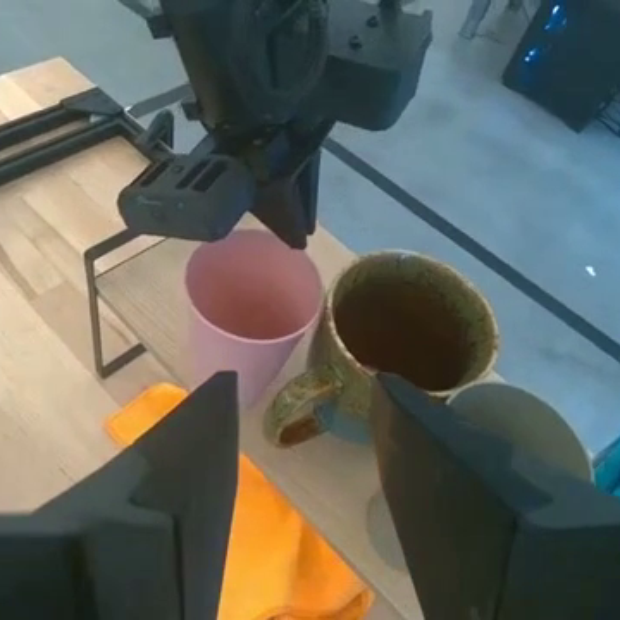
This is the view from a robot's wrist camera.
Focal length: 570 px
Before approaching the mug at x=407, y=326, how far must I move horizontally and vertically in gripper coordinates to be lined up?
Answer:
right: 3.4 inches; down: 3.5 inches
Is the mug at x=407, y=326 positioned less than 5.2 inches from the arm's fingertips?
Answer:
no
